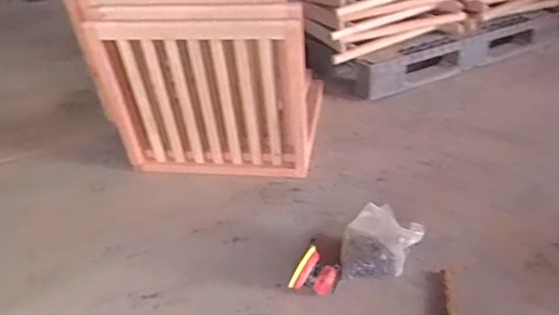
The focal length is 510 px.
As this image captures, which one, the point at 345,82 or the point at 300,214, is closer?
the point at 300,214

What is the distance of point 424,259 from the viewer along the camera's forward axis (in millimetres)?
1242

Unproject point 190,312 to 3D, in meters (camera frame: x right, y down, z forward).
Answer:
(-0.208, 0.361, 1.189)

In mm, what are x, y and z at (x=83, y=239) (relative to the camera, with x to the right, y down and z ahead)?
(-543, 226, 1409)

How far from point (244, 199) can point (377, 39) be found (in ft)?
2.980

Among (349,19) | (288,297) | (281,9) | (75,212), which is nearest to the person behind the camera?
(288,297)

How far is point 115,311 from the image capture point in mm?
1213

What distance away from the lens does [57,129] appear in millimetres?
2162

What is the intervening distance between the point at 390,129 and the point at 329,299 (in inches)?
31.35

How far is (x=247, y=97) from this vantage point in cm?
151.0

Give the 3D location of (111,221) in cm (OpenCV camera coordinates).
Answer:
(-48.2, 18.5, 146.5)

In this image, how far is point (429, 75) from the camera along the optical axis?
2040mm

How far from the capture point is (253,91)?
1.492 metres

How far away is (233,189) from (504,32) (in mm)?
1324

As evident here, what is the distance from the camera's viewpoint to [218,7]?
4.496 feet

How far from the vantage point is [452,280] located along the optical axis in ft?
3.913

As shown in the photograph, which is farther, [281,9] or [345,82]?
[345,82]

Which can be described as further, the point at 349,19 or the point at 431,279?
the point at 349,19

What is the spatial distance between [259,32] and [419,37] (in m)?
0.945

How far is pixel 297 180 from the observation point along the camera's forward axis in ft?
5.235

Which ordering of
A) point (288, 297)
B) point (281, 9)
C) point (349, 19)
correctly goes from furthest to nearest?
point (349, 19) > point (281, 9) > point (288, 297)

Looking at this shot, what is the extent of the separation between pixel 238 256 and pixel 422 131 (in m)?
0.808

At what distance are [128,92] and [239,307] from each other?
74.7 cm
